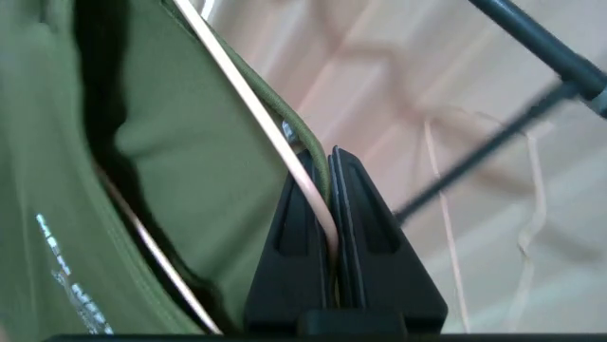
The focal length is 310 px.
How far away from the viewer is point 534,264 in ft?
2.284

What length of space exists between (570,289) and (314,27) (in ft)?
2.674

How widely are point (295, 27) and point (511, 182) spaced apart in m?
0.532

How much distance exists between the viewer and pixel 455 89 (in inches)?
21.77

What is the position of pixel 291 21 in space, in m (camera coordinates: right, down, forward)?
(-0.018, -0.296, 0.605)

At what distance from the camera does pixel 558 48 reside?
1.058 feet

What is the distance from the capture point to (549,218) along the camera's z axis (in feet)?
2.051

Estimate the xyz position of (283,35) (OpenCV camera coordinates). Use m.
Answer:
(-0.036, -0.277, 0.625)

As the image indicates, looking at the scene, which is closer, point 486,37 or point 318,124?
point 486,37

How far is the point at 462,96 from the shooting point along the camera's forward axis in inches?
21.90

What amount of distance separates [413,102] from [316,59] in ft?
0.690

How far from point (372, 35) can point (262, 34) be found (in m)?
0.226

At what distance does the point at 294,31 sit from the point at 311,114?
0.174 m

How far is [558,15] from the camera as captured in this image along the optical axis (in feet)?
1.461

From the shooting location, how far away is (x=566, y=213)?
60.7 cm

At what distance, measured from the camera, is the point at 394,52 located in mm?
560

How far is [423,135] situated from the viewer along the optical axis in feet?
2.037

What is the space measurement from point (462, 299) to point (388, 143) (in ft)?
1.678

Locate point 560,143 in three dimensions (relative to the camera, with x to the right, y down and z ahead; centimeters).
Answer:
(46.4, -5.0, 54.3)

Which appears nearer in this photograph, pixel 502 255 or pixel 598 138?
pixel 598 138
